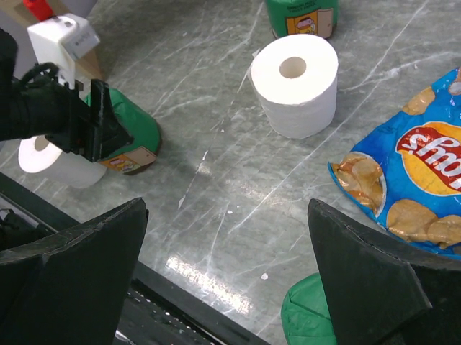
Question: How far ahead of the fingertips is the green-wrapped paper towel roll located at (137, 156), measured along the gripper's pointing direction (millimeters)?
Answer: Around 236 millimeters.

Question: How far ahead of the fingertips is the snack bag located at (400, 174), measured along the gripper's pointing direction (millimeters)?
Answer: Around 145 millimeters.

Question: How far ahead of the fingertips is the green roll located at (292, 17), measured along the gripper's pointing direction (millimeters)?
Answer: Around 367 millimeters.

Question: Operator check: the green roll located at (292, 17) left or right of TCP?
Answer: Right.

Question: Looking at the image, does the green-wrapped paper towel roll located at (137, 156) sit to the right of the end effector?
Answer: No.

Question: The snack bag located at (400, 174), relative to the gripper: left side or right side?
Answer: Right.

